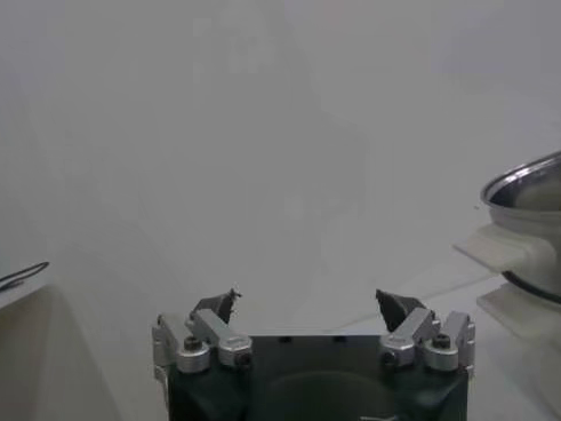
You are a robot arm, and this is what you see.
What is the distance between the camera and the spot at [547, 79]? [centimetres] 62.2cm
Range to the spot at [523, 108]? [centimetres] 63.0cm
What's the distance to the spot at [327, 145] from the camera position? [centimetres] 64.7cm
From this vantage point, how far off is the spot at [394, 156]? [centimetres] 64.8cm
